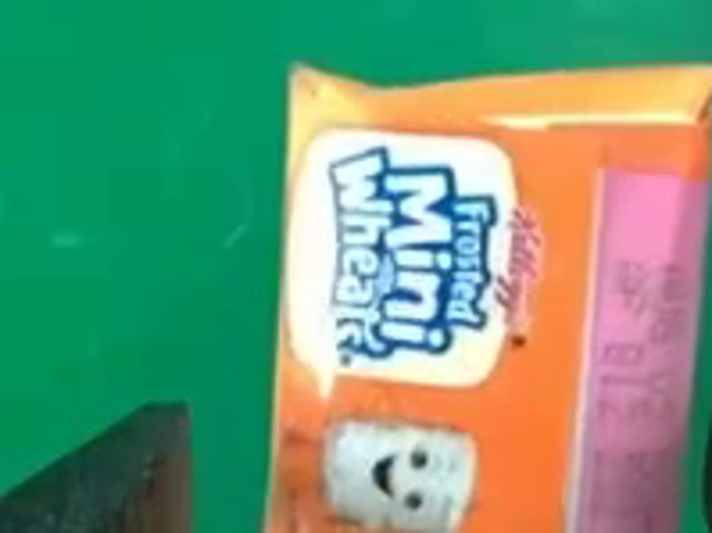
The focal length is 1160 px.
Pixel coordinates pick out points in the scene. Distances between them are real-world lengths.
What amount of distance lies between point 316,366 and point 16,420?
0.147 meters

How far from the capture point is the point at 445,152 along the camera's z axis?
0.349 feet

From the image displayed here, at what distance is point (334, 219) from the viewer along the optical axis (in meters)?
0.109

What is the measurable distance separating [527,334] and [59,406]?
154 mm

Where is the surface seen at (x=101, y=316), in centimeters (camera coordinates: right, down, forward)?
(-5.2, 1.0, 23.7)

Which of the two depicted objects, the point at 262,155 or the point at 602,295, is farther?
the point at 262,155

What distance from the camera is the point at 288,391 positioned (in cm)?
11.2

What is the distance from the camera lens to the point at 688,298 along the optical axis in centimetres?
10.8

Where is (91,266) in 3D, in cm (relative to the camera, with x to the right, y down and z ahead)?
(-5.4, 0.0, 23.7)

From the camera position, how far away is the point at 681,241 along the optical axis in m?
0.106

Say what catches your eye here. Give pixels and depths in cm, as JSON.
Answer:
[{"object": "upright orange box", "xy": [488, 456], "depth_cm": 10.8}]

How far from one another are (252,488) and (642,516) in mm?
138

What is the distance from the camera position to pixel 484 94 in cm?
10.7

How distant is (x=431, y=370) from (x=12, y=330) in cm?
15.2

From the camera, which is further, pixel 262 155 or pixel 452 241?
pixel 262 155

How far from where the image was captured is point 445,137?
0.106m

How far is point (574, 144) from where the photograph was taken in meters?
0.105
